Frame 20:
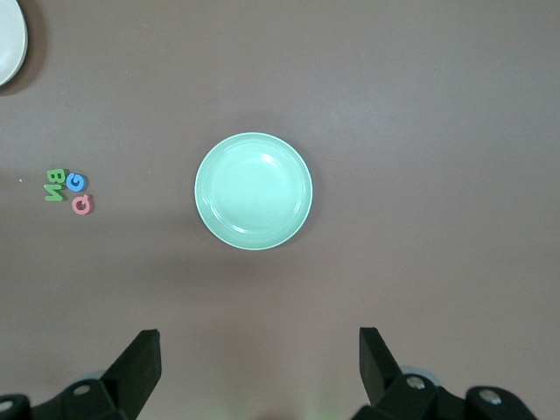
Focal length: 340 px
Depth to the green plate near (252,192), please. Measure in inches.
23.2 in.

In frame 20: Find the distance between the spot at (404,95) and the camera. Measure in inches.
22.0 in.

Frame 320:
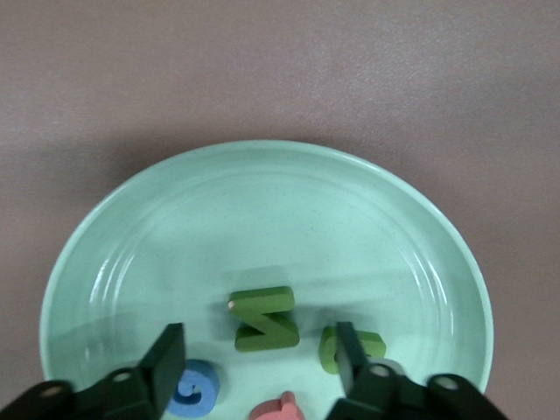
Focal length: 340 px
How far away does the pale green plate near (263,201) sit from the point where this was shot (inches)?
6.0 in.

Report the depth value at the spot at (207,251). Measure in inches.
6.3 in.

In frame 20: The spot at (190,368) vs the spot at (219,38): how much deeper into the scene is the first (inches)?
3.5 in.

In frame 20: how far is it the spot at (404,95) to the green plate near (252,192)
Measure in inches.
11.9 in.

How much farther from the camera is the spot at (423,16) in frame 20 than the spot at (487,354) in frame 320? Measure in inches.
15.6 in.

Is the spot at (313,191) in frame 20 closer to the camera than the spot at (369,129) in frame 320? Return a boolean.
False

